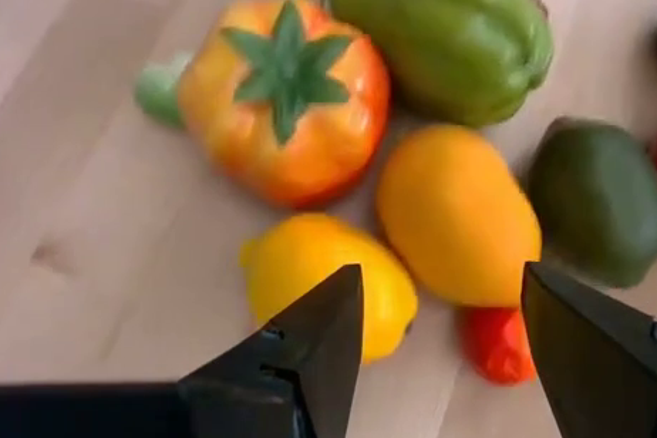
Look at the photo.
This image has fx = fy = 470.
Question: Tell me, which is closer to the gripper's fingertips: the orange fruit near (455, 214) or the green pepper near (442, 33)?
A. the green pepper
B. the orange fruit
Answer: B

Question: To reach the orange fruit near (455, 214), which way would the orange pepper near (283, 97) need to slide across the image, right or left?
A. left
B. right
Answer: B

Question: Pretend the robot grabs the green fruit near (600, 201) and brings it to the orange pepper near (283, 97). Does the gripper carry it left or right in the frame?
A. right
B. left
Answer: B

